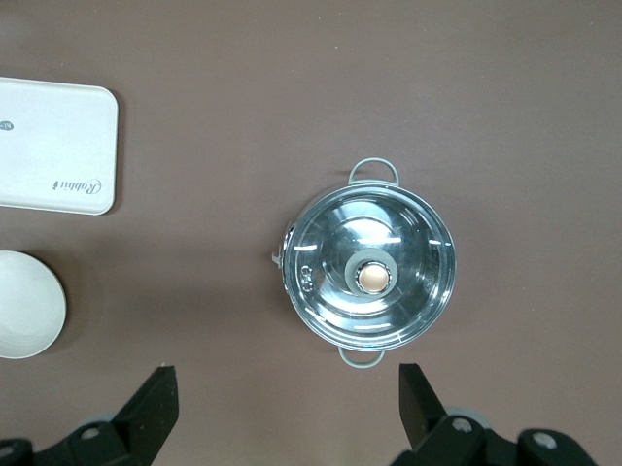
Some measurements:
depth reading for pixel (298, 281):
55.5 cm.
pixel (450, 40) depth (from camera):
62.0 cm.
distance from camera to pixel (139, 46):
63.6 cm.
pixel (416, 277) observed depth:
58.8 cm.
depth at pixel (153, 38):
63.4 cm.
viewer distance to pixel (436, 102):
63.2 cm.
